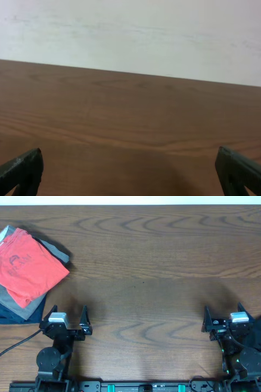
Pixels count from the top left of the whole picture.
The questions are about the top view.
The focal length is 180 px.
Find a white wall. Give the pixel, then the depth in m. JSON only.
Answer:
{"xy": [129, 32], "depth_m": 0.550}

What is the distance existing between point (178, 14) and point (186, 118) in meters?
0.309

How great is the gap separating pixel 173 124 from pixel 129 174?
16.4 cm

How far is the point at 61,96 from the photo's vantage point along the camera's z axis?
0.443m

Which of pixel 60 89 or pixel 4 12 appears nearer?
pixel 60 89

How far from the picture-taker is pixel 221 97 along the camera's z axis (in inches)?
20.25

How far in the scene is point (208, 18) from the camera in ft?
1.688

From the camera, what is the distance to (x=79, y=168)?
274 millimetres

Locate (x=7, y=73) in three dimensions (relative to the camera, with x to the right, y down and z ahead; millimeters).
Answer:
(-377, -76, 530)

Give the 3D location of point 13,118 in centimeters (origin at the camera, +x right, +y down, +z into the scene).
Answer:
(-24.1, 4.2, 35.9)

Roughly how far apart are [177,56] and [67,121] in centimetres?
39.8

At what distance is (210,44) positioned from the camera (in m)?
0.550

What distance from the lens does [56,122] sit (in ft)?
1.184

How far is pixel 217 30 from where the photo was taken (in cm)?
53.0

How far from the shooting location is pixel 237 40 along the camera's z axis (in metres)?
0.540

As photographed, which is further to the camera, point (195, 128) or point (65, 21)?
point (65, 21)

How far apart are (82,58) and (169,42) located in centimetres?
29.4

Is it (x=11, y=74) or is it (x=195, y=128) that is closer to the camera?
(x=195, y=128)
